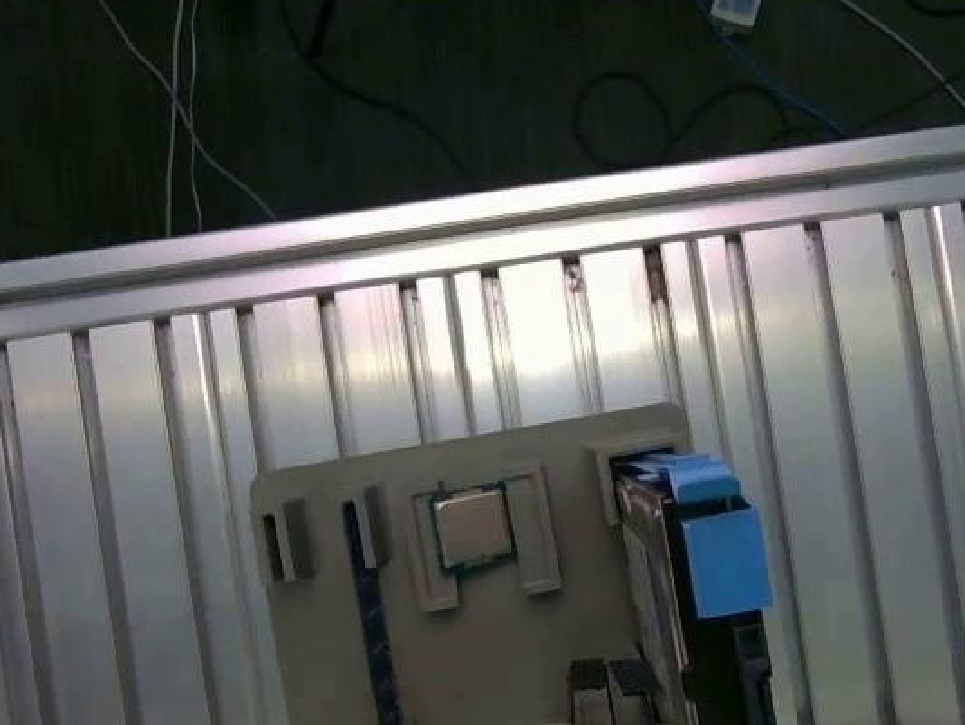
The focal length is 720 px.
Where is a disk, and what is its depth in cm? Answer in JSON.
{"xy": [660, 563], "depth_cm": 20.7}
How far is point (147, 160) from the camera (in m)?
1.19
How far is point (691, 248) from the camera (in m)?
0.35
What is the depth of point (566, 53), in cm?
119.5
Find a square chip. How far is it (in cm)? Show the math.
Pixel: (470, 528)
Edge pixels: (466, 490), (479, 564)
Span in pixels = √((479 − 466)² + (564 − 490)²) = 75 px
Real span ≈ 3.5 cm
Distance from the camera = focal length × real span ÷ span in pixels = 720 × 3.5 ÷ 75 = 33.6 cm
